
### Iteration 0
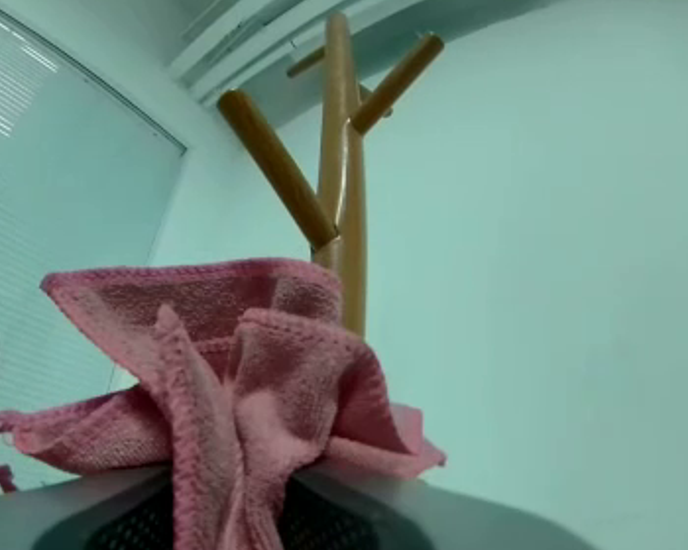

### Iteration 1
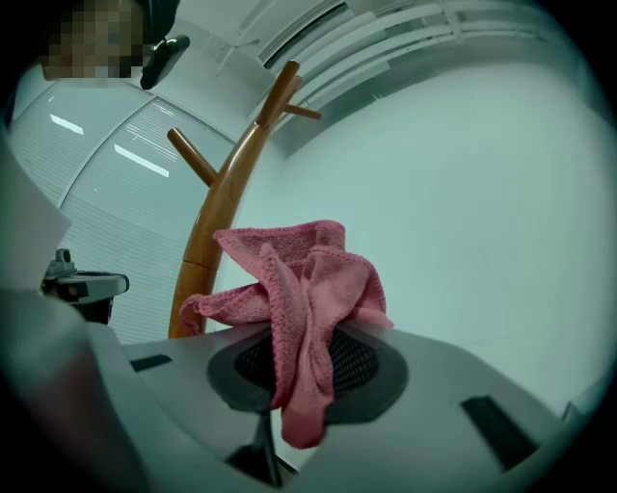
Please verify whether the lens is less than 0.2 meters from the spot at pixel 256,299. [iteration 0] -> Yep
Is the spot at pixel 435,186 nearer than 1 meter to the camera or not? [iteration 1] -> Yep
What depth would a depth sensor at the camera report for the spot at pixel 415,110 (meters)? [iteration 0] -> 0.950 meters
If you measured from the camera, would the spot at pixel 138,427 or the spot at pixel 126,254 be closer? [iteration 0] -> The spot at pixel 138,427
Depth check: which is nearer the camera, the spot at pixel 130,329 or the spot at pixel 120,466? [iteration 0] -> The spot at pixel 120,466
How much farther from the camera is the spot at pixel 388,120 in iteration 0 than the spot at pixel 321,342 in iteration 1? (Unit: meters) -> 0.905 meters
